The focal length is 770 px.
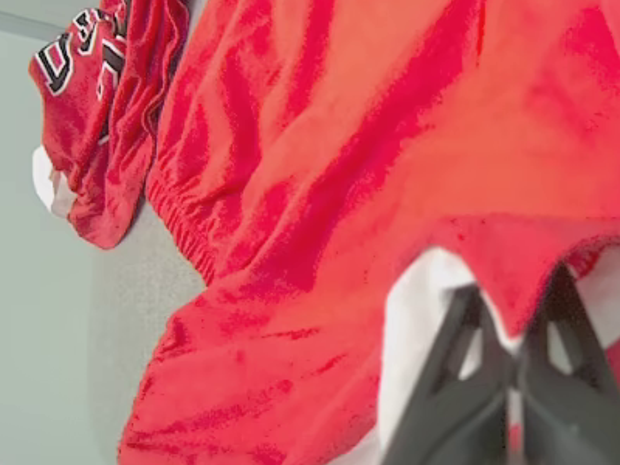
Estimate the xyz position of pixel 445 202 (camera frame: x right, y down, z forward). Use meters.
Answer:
(0.039, -0.009, 0.220)

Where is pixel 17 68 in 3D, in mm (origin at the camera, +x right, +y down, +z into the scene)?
(-411, -237, 1219)

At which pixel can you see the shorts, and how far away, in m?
[411,64], 0.233 m

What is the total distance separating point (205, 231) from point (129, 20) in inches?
7.67

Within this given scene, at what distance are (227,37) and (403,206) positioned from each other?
0.144 metres

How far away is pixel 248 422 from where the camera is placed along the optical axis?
11.08 inches

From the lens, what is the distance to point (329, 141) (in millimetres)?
267

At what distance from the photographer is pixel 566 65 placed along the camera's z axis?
0.183 meters

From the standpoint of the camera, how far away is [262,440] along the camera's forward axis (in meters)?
0.274

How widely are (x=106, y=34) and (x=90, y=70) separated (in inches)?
1.28

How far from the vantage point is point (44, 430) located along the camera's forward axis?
1.183m

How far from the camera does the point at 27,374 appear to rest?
118.2 cm

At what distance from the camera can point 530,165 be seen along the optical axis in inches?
7.50

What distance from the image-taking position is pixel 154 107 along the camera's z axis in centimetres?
50.3
